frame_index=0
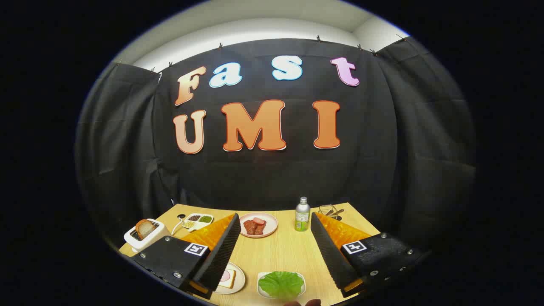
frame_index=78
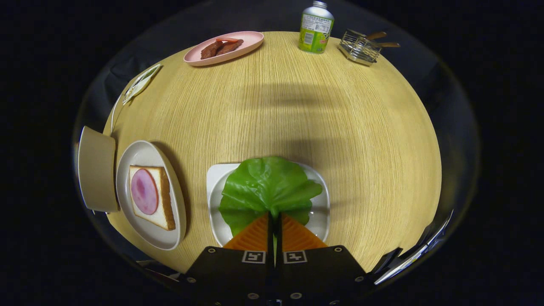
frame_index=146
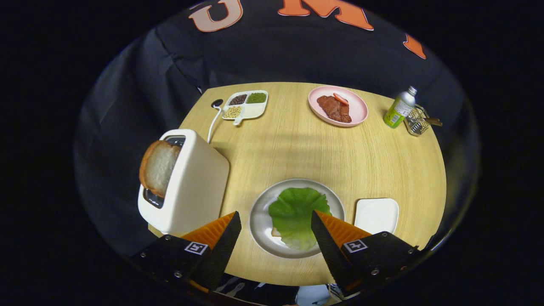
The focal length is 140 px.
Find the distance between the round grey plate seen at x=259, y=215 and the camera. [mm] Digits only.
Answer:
270
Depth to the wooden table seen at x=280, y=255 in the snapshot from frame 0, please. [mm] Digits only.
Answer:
382
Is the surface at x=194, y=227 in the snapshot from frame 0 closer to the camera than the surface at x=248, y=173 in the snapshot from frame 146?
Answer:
Nope
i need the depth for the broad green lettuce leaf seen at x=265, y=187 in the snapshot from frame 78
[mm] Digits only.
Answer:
139
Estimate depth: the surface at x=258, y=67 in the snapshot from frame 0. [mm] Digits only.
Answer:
684
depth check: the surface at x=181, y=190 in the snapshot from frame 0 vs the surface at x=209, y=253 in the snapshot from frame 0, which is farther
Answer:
surface at x=181, y=190 in the snapshot from frame 0
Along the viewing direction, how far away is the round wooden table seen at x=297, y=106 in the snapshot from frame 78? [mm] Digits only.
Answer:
180
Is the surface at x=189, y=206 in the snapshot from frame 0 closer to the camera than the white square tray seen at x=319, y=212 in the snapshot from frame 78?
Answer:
Nope
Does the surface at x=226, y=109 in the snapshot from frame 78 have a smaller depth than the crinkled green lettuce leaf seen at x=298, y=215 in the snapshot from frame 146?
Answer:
Yep
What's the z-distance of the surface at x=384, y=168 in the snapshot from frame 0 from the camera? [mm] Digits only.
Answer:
656
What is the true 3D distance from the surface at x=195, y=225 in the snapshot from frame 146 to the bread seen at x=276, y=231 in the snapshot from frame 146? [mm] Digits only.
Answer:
159
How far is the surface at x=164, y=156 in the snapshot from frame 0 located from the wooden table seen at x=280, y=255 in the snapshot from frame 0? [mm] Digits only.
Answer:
1112
